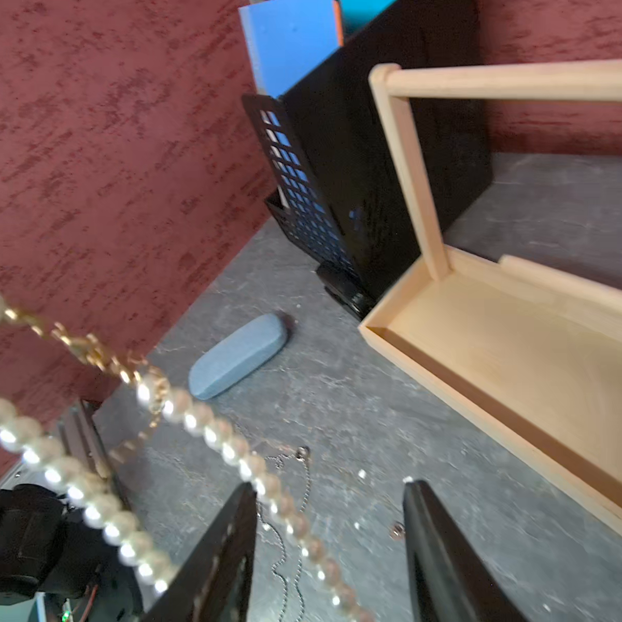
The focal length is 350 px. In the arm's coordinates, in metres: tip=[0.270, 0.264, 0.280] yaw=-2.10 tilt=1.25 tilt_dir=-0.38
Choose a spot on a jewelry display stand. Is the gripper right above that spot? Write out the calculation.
Jewelry display stand: at (620, 390)
Where the gripper would land: (471, 604)
Error right in the image ≈ 0.164 m
Error up in the image ≈ 0.134 m
Image right, in the arm's axes = (cos(yaw), sin(yaw)) = (cos(-2.10), sin(-2.10)) = (-0.505, -0.863)
Image up, in the arm's axes = (-sin(yaw), cos(yaw)) = (0.863, -0.505)
Move = error right · image right + error up · image up = 0.164 · (-0.505, -0.863) + 0.134 · (0.863, -0.505) = (0.033, -0.209) m
New position = tip + move = (0.270, 0.264) + (0.033, -0.209) = (0.303, 0.055) m
Distance to move = √(0.033² + (-0.209)²) = 0.212 m
Lined up (within 0.02 m)? 0.212 ≥ 0.02, so no
